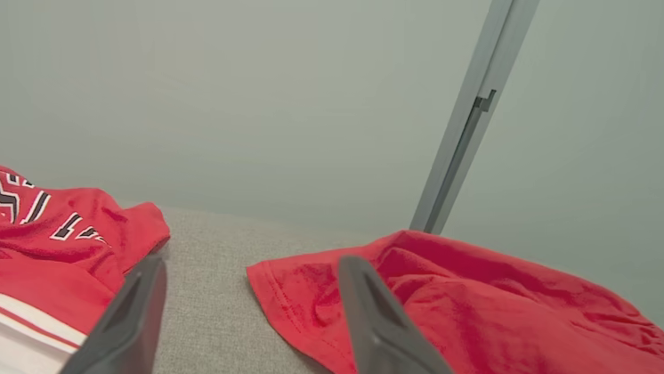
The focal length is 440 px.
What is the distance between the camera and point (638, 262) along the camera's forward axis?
90.0cm

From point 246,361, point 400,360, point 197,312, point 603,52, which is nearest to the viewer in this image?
point 400,360

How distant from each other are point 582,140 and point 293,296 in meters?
0.68

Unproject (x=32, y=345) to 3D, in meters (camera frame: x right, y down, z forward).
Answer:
(-0.145, 0.076, 0.184)

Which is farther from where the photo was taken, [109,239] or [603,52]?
[603,52]

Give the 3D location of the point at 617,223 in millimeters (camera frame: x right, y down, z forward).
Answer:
(508, 69, 859)

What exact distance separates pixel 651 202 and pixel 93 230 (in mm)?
922

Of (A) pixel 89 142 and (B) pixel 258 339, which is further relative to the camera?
(A) pixel 89 142

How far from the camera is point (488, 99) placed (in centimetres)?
74.5

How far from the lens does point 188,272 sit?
1.019 ft

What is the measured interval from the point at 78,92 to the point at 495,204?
71.0 centimetres

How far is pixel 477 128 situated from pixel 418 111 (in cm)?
10.8

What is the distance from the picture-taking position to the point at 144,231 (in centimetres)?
30.2

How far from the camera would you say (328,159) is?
0.73 m

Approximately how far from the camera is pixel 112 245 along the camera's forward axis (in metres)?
0.29

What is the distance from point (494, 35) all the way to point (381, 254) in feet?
1.70

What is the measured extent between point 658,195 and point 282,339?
836 millimetres

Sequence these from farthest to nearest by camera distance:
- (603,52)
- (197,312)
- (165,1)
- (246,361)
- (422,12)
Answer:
(603,52) > (422,12) > (165,1) > (197,312) > (246,361)

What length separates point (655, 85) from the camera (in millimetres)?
770

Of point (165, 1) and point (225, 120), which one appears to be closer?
point (165, 1)

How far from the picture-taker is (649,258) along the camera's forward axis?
2.950 feet

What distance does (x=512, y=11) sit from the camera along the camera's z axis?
2.301ft

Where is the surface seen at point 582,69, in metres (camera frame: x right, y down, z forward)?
(0.376, -0.174, 0.745)
